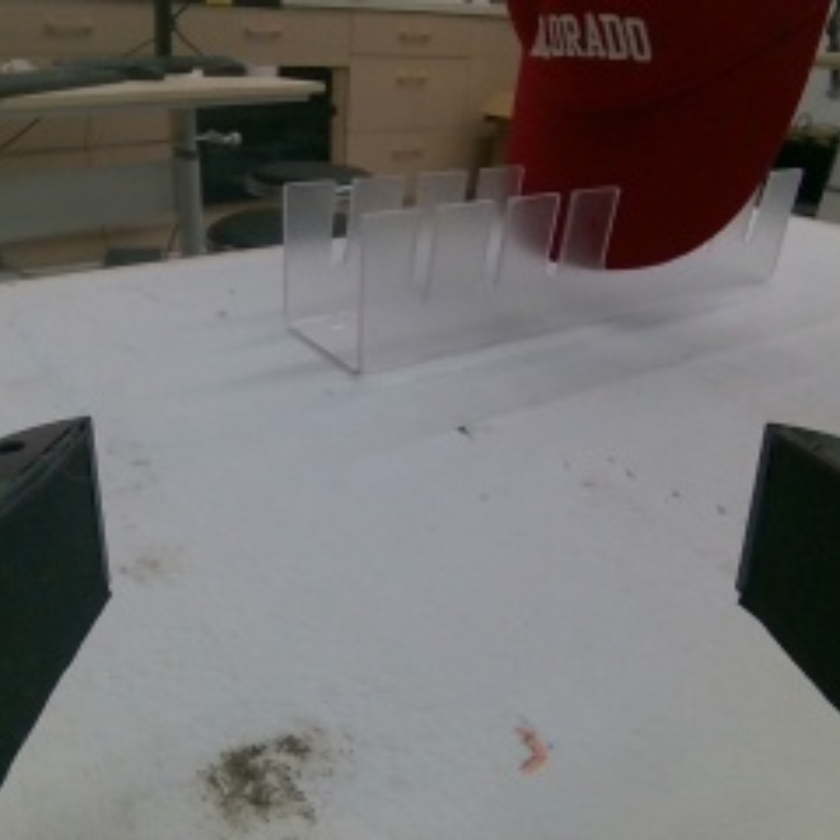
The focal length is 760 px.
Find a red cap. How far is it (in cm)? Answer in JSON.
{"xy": [663, 78], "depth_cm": 33.4}
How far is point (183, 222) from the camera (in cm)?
205.2
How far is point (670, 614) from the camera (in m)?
0.198
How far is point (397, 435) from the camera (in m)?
0.279
